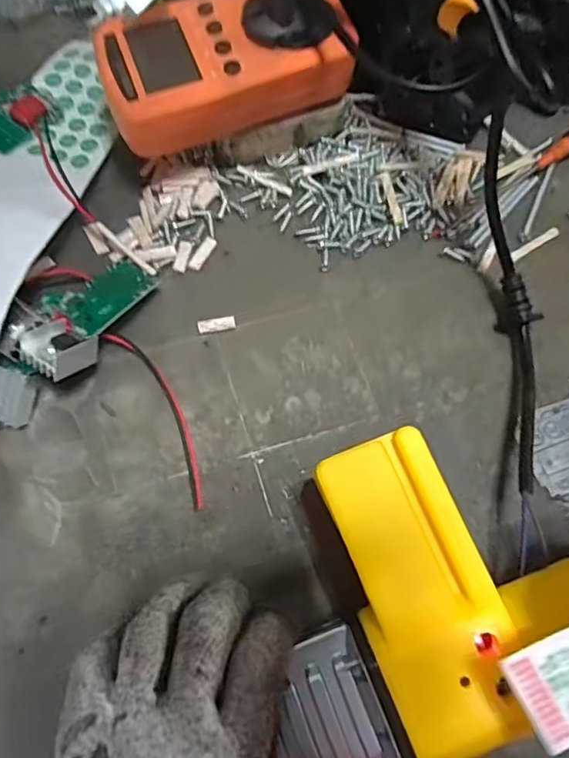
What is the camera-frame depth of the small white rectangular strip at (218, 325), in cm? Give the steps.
Edge pixels: (197, 329), (235, 321)
Actual size parallel to the image plane ≈ 2.0 cm
Size in pixels = √((235 − 197)² + (329 − 321)²) = 39 px
Focal length ≈ 570 px
Distance from the camera = focal length × actual size ÷ size in pixels = 570 × 2.0 ÷ 39 = 29.2 cm
